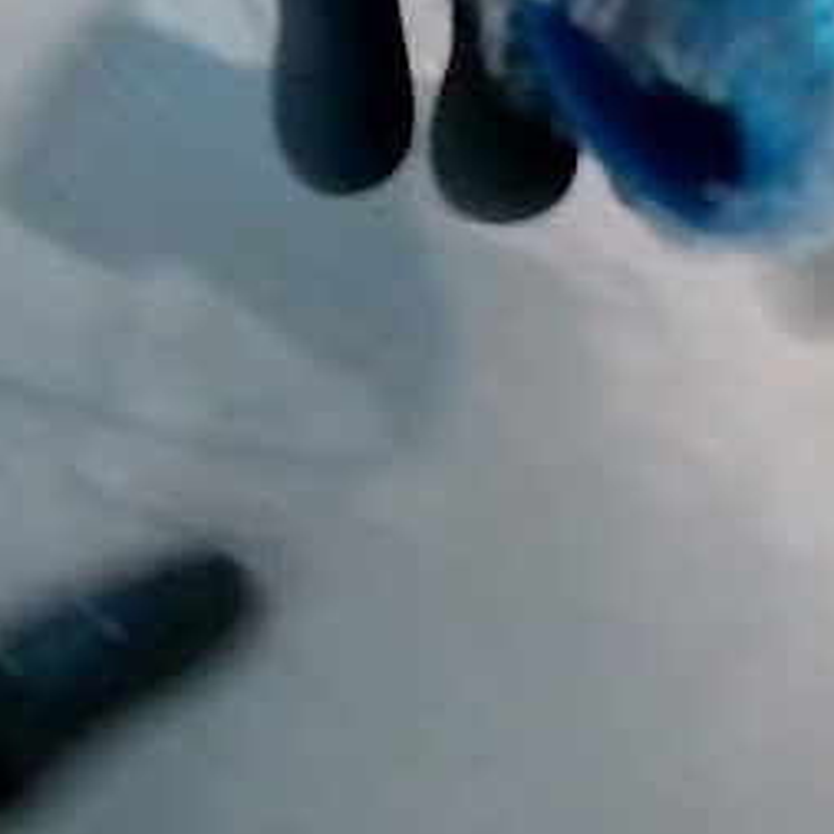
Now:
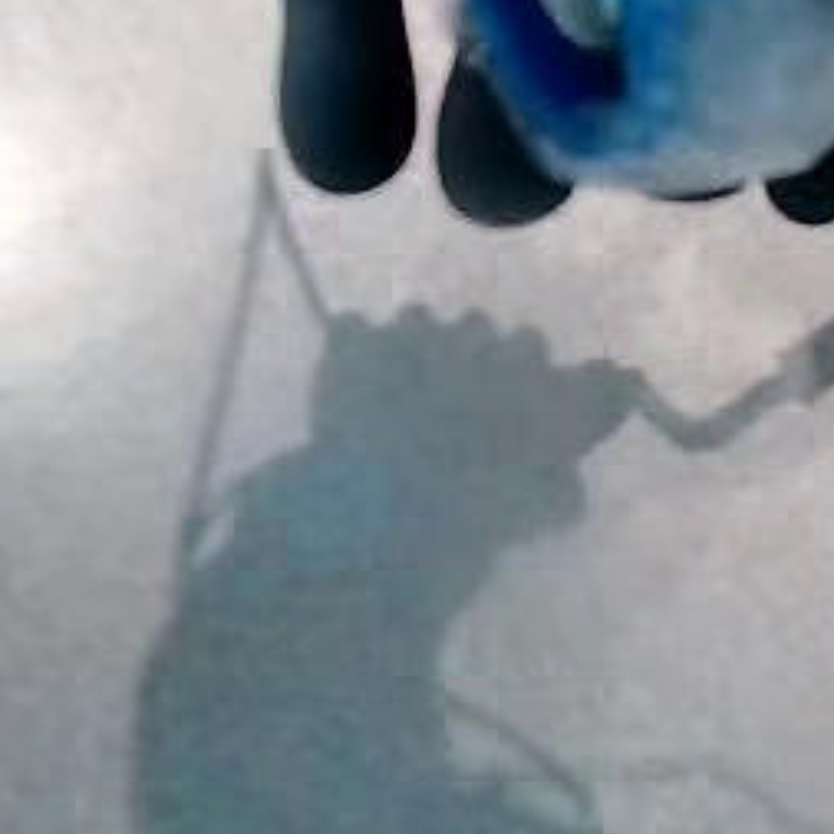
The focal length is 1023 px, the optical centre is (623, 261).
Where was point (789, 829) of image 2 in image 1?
hidden
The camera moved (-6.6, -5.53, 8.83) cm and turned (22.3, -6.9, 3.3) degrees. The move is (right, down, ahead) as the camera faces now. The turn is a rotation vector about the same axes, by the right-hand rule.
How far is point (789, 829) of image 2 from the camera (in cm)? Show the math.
Same point in image 1: hidden, so can't triangulate
Estimated depth ≈ 40.2 cm
